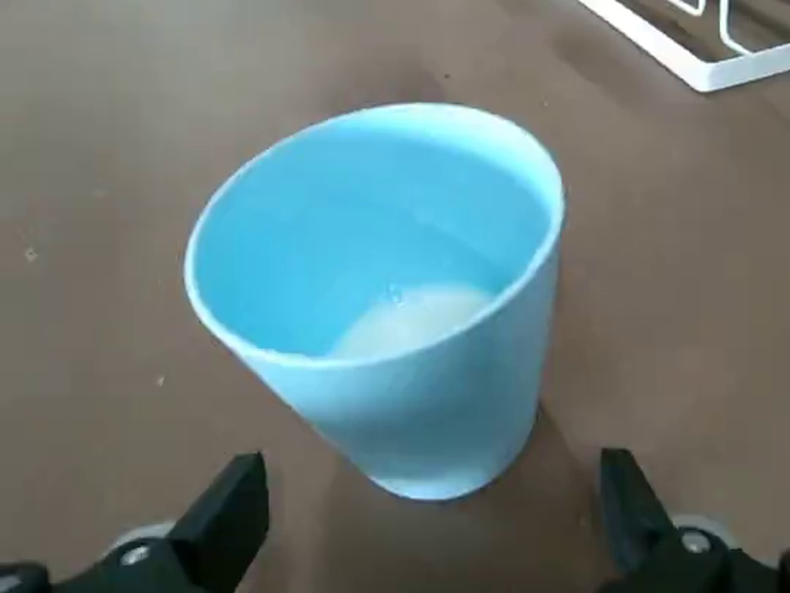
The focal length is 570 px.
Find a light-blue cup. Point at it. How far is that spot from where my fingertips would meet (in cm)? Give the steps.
Where the fingertips would meet: at (439, 456), depth ~ 15.6 cm
Light-blue cup: at (385, 211), depth ~ 15.8 cm
Forward = object depth - fingertip depth = 15.8 - 15.6 = 0.2 cm
Right of the fingertips ~ -1.5 cm
Down from the fingertips ~ -6.7 cm
Total distance = sqrt(forward**2 + right**2 + down**2) = sqrt(0.2**2 + (-1.5)**2 + (-6.7)**2) = 6.9 cm
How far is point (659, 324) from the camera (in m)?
0.187
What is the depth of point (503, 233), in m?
0.150
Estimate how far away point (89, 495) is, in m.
0.170
